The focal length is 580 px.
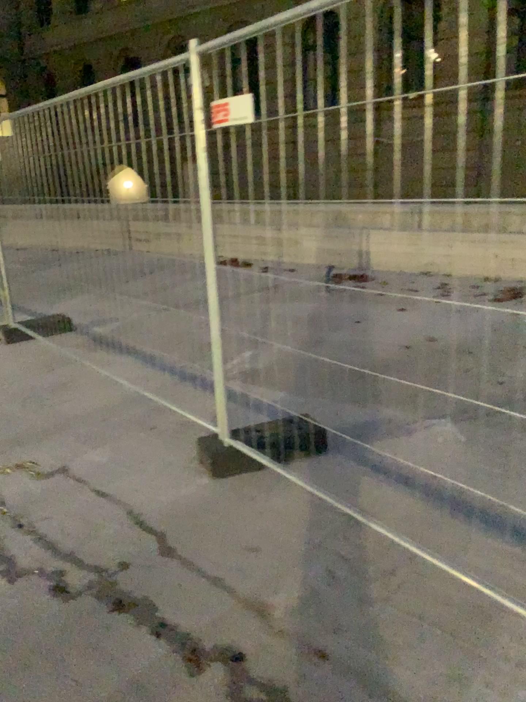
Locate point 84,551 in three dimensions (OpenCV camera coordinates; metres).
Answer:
(-0.72, 0.85, 2.36)

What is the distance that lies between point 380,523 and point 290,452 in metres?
0.52

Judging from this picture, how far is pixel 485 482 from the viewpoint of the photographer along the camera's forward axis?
2.69 meters

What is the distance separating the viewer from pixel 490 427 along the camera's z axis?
323cm

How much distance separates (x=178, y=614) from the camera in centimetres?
200

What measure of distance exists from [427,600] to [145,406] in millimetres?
2298

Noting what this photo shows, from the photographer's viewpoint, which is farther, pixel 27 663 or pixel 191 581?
pixel 191 581

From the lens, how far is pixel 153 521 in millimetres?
2553

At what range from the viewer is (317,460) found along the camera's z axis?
8.33 feet

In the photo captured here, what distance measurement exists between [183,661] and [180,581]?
38 cm

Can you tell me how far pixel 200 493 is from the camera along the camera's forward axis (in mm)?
2762

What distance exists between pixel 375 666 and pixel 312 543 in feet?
2.06

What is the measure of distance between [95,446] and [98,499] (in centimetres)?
58

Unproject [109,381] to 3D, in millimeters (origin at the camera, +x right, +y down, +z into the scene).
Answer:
(-1130, 281, 4277)

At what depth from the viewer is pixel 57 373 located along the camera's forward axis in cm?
453

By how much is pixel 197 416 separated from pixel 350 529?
4.63 feet

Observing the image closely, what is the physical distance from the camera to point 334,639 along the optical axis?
1855mm

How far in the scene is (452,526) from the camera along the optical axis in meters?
2.36

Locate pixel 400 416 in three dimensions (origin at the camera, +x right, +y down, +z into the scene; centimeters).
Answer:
(83, 44, 344)
